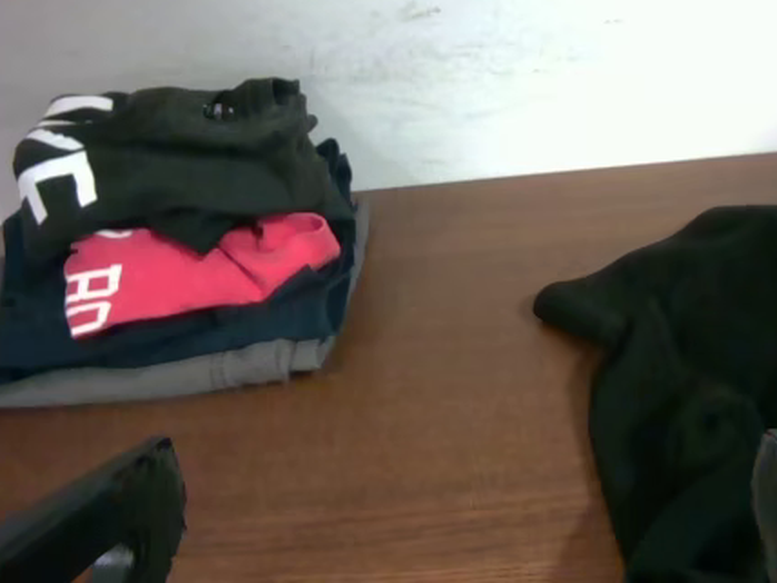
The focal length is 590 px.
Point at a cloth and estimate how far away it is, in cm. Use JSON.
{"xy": [137, 275], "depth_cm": 35.8}
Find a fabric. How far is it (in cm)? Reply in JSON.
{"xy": [24, 345], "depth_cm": 36.0}
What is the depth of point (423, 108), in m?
0.585
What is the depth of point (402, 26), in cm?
54.7
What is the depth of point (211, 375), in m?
0.359
